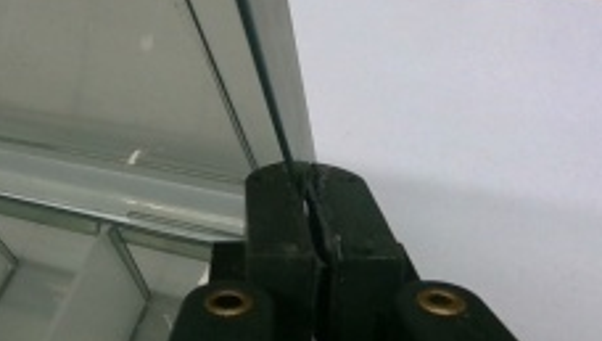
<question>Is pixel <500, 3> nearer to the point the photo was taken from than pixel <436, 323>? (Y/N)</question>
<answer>N</answer>
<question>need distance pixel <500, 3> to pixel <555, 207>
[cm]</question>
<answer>10.0cm</answer>
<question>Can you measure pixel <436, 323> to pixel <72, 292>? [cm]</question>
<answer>9.5cm</answer>
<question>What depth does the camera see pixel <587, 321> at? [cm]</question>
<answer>16.1cm</answer>
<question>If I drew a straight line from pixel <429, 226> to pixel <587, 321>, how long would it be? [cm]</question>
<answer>4.9cm</answer>
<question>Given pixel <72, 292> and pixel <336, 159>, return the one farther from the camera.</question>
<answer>Pixel <336, 159></answer>
